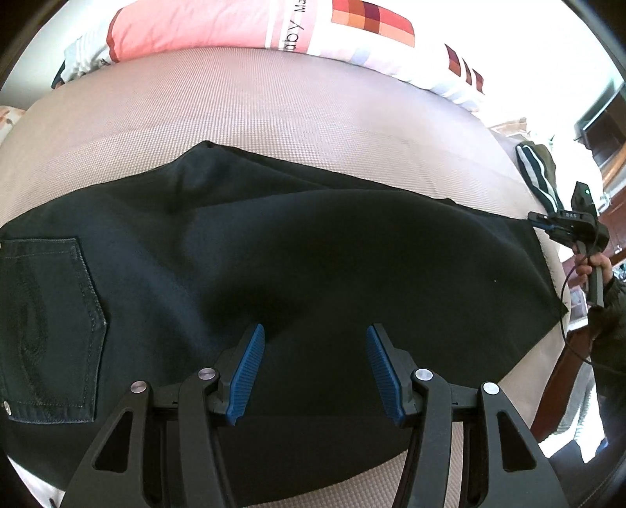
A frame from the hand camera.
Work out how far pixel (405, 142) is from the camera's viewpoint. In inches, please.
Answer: It's roughly 10.3 in from the lens.
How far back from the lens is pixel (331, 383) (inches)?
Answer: Pixel (331, 383) sits about 5.0 in away.
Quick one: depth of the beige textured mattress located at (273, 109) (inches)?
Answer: The beige textured mattress located at (273, 109) sits about 8.5 in away.
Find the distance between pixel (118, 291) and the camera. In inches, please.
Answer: It's 4.2 in away.
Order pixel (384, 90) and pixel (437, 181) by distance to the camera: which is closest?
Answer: Pixel (437, 181) is the nearer one.
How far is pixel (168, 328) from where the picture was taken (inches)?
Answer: Around 4.4 in.
